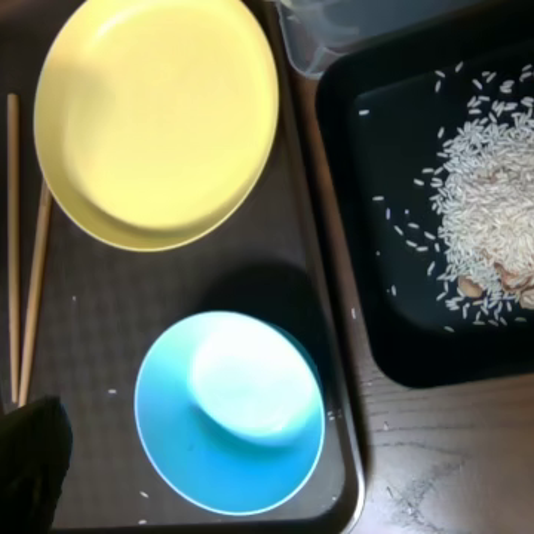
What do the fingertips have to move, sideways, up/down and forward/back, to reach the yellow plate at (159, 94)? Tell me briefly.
Looks like 10.1 cm left, 4.0 cm up and 28.3 cm forward.

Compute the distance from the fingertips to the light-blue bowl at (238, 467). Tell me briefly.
Looks like 24.1 cm.

